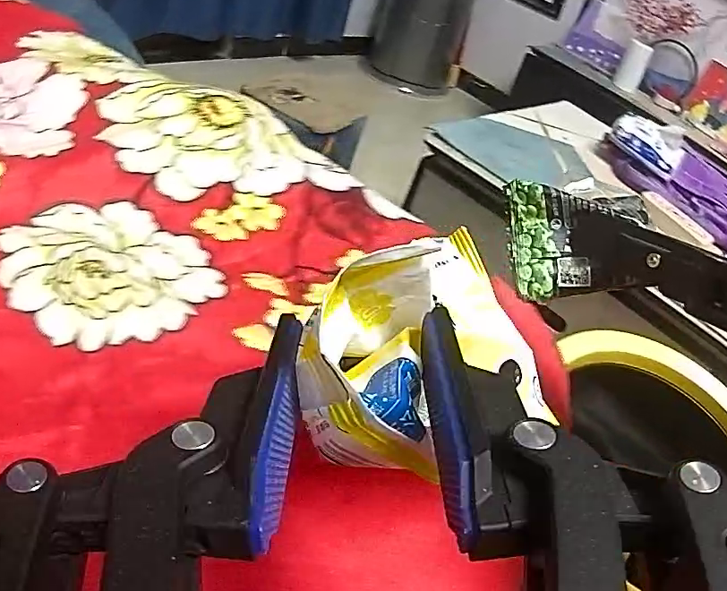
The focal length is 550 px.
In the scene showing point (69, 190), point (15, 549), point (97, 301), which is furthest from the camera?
point (69, 190)

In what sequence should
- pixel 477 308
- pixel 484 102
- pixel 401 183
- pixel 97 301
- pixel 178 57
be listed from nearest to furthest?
pixel 477 308 < pixel 97 301 < pixel 401 183 < pixel 178 57 < pixel 484 102

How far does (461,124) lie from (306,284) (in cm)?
76.8

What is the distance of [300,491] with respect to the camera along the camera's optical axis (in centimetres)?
19.0

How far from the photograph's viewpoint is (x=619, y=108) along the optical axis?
1.693 metres

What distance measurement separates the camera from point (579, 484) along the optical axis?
0.226 feet

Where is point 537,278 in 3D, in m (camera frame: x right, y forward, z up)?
(0.069, 0.211, 0.006)

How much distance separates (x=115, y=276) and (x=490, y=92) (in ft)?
8.229

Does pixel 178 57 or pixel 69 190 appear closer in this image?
pixel 69 190

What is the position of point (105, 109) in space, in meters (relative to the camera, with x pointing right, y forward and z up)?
(-0.182, 0.340, 0.124)

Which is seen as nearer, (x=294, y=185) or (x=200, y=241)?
(x=200, y=241)

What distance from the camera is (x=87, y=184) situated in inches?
11.26

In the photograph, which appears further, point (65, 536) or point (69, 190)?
point (69, 190)

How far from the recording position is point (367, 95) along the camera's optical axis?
7.044 ft

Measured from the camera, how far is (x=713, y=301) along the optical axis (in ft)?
0.474

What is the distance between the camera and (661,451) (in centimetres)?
46.7

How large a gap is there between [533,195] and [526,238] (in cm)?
1.8

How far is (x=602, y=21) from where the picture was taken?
1928 millimetres

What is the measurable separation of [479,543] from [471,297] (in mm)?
91

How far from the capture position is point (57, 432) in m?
0.175

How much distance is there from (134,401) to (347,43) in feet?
8.136

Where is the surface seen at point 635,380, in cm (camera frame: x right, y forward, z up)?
(24.4, 45.6, -8.5)

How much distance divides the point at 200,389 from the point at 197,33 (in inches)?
77.29
